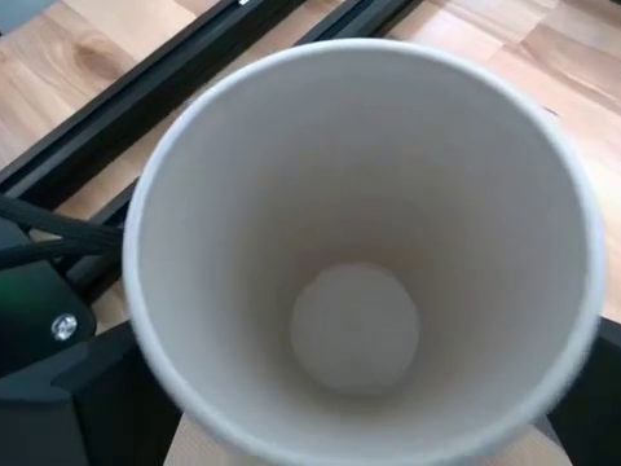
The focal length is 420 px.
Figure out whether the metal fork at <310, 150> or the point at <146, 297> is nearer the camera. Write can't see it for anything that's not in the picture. can't see it
how far away is the point at <404, 355> from the point at <540, 249>
Report lengths in meters. Approximately 0.080 m.
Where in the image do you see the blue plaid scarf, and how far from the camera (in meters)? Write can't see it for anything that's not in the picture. can't see it
